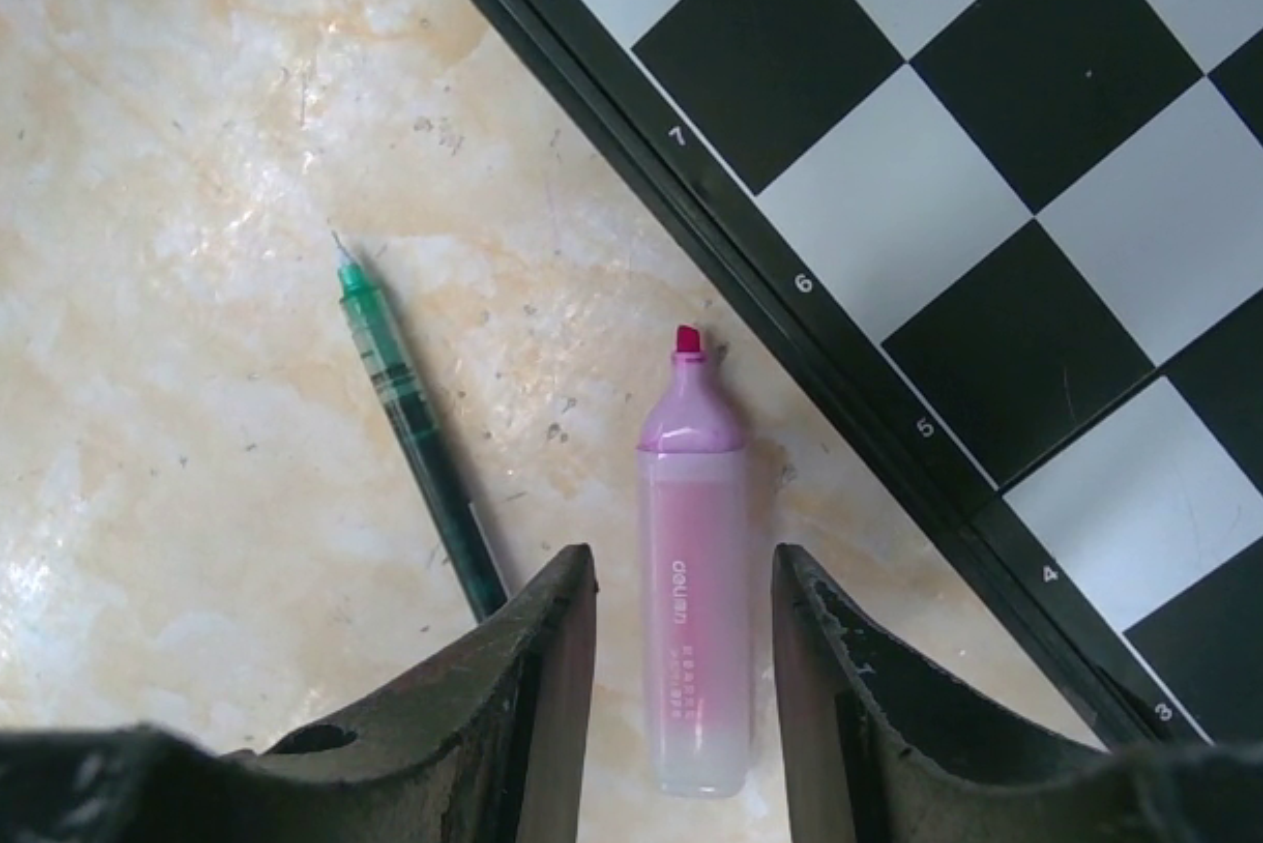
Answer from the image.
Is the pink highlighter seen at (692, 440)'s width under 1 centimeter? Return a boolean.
false
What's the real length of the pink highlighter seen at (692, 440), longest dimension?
10.2 centimeters
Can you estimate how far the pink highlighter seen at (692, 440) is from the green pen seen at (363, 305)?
7.7 centimeters
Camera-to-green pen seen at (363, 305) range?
19.2 centimeters
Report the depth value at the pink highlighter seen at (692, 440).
18.5 centimeters
